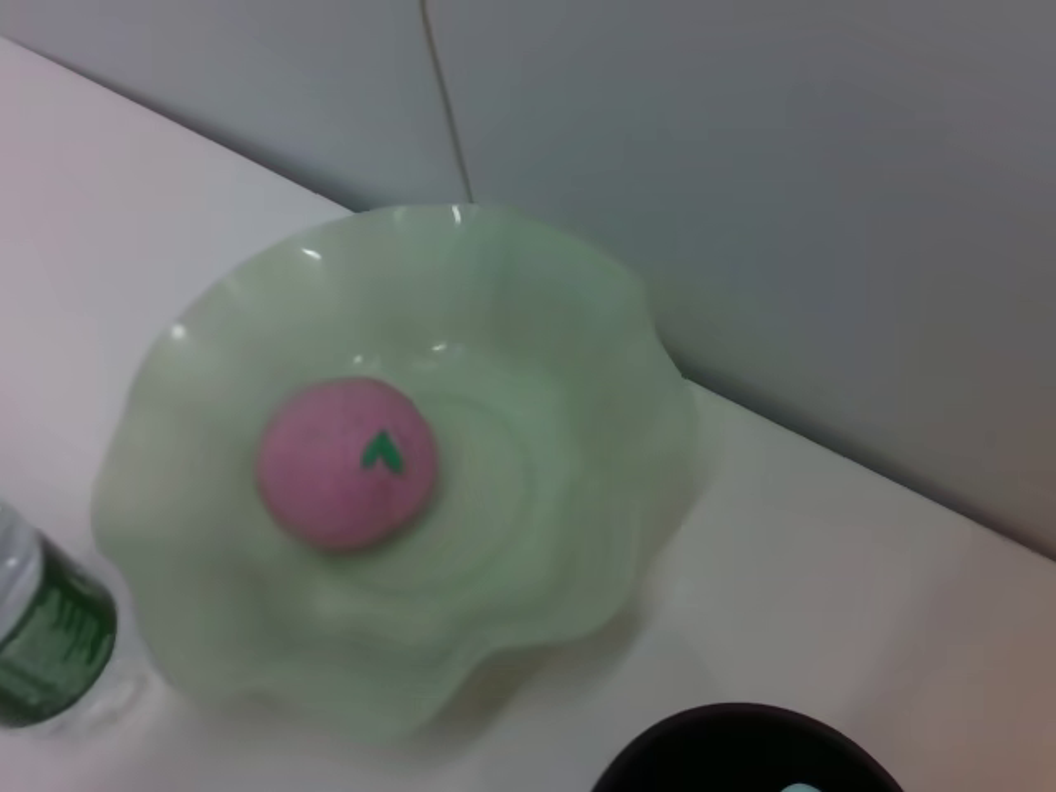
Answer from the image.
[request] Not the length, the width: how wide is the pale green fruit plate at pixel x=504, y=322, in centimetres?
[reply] The real width of the pale green fruit plate at pixel x=504, y=322 is roughly 20.6 centimetres.
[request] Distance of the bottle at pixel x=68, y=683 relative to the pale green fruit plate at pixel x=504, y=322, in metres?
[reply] The vector from the pale green fruit plate at pixel x=504, y=322 to the bottle at pixel x=68, y=683 has a length of 0.212 metres.
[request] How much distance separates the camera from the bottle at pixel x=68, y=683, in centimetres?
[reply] From the viewpoint of this photo, the bottle at pixel x=68, y=683 is 34.0 centimetres away.
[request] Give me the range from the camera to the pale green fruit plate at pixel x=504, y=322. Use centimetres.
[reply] The pale green fruit plate at pixel x=504, y=322 appears at a camera distance of 42.8 centimetres.
